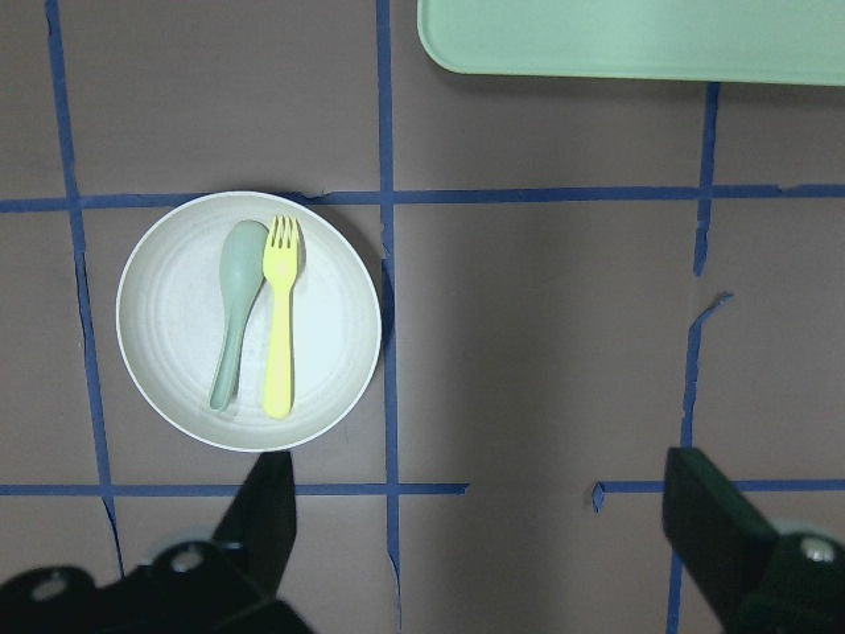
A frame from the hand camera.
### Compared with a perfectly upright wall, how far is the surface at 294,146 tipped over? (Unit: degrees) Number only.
90

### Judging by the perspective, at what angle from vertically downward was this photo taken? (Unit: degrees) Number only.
12

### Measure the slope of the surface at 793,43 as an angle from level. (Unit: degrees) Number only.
1

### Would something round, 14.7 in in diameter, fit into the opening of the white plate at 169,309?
Nope.

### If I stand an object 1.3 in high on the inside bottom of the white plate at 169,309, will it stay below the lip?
Nope.

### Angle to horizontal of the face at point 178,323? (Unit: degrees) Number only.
8

